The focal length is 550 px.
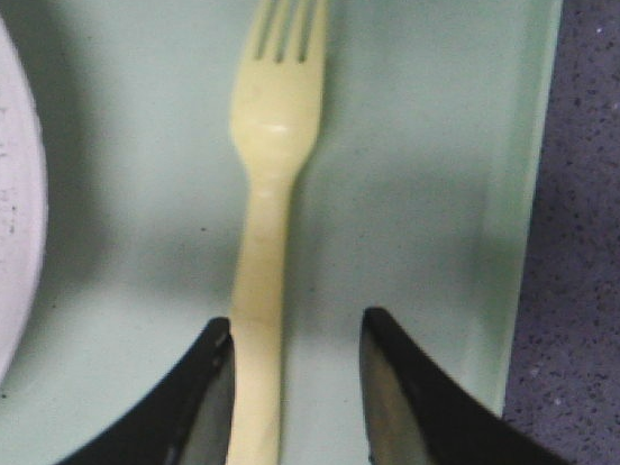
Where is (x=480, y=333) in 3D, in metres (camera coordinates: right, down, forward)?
(0.054, 0.032, 0.181)

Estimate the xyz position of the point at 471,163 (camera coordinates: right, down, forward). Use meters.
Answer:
(0.051, -0.022, 0.178)

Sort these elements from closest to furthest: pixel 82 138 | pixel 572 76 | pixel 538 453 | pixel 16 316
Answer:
pixel 538 453 < pixel 16 316 < pixel 82 138 < pixel 572 76

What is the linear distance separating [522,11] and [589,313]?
0.335 feet

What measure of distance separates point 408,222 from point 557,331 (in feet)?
0.21

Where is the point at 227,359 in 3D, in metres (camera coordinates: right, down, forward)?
(-0.014, 0.022, 0.097)

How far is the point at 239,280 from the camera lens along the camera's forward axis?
0.17 meters

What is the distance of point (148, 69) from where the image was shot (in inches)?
6.31

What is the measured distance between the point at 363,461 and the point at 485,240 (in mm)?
82

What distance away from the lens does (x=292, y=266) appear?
175mm

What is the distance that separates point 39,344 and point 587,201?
18.0 centimetres

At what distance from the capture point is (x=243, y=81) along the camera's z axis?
160mm

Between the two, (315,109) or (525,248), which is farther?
(525,248)

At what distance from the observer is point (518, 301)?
174 mm

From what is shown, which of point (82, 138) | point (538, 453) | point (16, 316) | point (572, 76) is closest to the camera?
point (538, 453)

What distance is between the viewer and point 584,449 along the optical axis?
19.9 centimetres

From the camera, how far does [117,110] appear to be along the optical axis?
16.1cm

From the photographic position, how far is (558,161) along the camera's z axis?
184 mm

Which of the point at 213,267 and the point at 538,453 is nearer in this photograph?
the point at 538,453

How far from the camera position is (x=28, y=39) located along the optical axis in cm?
15.4

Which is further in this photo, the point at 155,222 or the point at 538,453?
the point at 155,222

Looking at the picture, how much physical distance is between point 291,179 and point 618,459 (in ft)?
0.50

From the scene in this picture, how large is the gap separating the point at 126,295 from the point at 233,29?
8.6 cm
